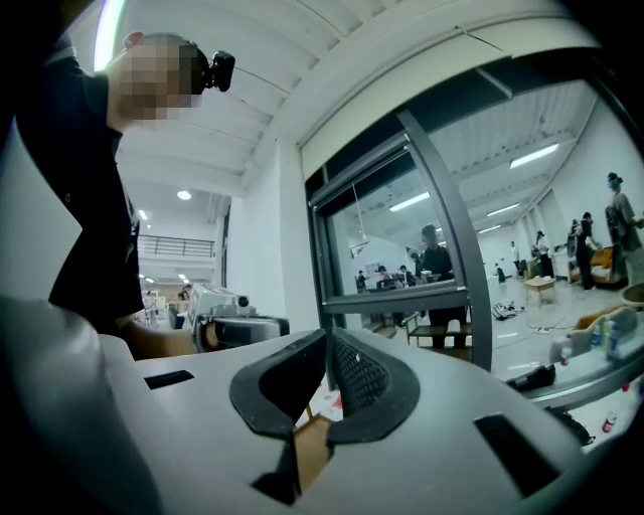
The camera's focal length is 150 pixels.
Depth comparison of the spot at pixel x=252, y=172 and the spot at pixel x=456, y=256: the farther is the spot at pixel x=252, y=172.
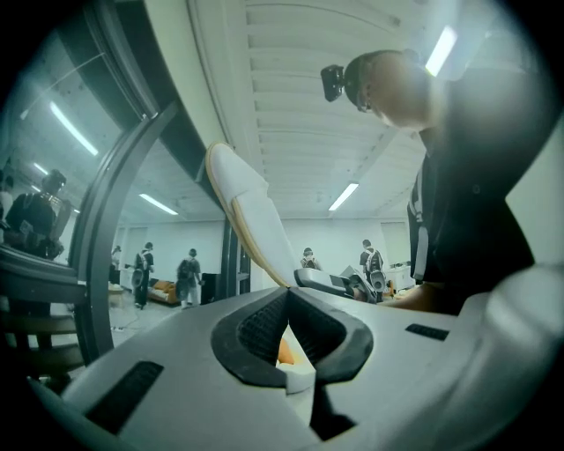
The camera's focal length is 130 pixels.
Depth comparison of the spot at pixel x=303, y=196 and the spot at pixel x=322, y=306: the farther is the spot at pixel x=303, y=196.
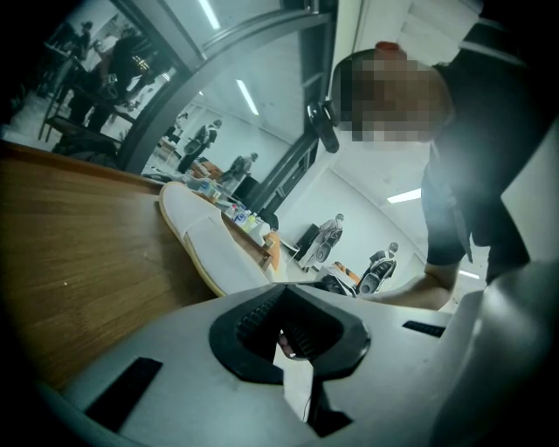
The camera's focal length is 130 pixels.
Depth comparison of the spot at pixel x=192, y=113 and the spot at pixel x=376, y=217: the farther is the spot at pixel x=192, y=113.
